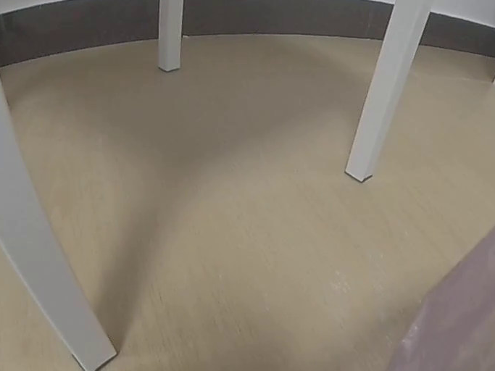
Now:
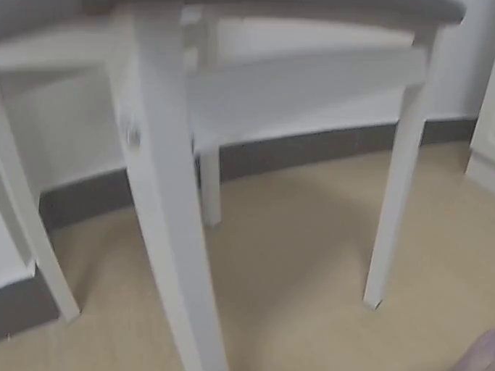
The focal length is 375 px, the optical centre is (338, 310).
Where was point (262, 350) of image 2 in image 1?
[184, 207]
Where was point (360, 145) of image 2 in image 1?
[373, 26]
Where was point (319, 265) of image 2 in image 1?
[293, 125]
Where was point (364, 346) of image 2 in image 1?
[336, 224]
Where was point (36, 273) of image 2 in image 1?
out of view
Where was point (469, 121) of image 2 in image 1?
out of view
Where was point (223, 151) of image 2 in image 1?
out of view
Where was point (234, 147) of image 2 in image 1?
out of view
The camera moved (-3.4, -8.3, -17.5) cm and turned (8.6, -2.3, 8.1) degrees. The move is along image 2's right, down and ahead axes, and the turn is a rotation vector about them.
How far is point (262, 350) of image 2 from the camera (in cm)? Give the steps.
In image 1: (184, 207)
Lens distortion: too large to triangulate
Depth ≈ 52.7 cm
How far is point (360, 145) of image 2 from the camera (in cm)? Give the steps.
In image 1: (373, 26)
Lens distortion: too large to triangulate
Depth ≈ 102.5 cm
